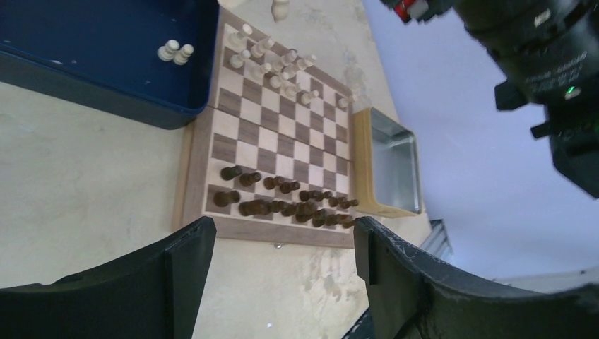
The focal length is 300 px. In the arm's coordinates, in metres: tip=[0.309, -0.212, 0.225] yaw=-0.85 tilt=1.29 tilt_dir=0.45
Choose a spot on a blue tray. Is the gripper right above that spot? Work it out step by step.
Blue tray: at (80, 45)
Spot straight below the gripper: (142, 251)
Error right in the picture ≈ -0.092 m
Error up in the picture ≈ 0.182 m
Picture right, in the arm's axes = (cos(yaw), sin(yaw)) = (cos(-0.85), sin(-0.85)) = (0.660, -0.751)
Picture up, in the arm's axes = (-sin(yaw), cos(yaw)) = (0.751, 0.660)
Move = error right × picture right + error up × picture up = -0.092 × (0.660, -0.751) + 0.182 × (0.751, 0.660) = (0.076, 0.189) m
New position = tip + move = (0.309, -0.212) + (0.076, 0.189) = (0.385, -0.023) m
Length of the move = √(0.076² + 0.189²) = 0.204 m
Lined up (within 0.02 m)? 0.204 ≥ 0.02, so no
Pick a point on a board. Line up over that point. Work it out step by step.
Board: at (271, 134)
Spot straight below the gripper: (142, 251)
Error right in the picture ≈ 0.124 m
Error up in the picture ≈ 0.159 m
Picture right, in the arm's axes = (cos(yaw), sin(yaw)) = (cos(-0.85), sin(-0.85)) = (0.660, -0.751)
Picture up, in the arm's axes = (-sin(yaw), cos(yaw)) = (0.751, 0.660)
Move = error right × picture right + error up × picture up = 0.124 × (0.660, -0.751) + 0.159 × (0.751, 0.660) = (0.201, 0.012) m
New position = tip + move = (0.309, -0.212) + (0.201, 0.012) = (0.510, -0.200) m
Length of the move = √(0.201² + 0.012²) = 0.201 m
Lined up already (within 0.02 m)? 0.201 ≥ 0.02, so no
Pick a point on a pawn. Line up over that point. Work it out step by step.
Pawn: at (225, 198)
Spot straight below the gripper: (142, 251)
Error right in the picture ≈ 0.061 m
Error up in the picture ≈ 0.057 m
Picture right, in the arm's axes = (cos(yaw), sin(yaw)) = (cos(-0.85), sin(-0.85)) = (0.660, -0.751)
Picture up, in the arm's axes = (-sin(yaw), cos(yaw)) = (0.751, 0.660)
Move = error right × picture right + error up × picture up = 0.061 × (0.660, -0.751) + 0.057 × (0.751, 0.660) = (0.083, -0.008) m
New position = tip + move = (0.309, -0.212) + (0.083, -0.008) = (0.392, -0.220) m
Length of the move = √(0.083² + (-0.008)²) = 0.083 m
Lined up already (within 0.02 m)? 0.083 ≥ 0.02, so no
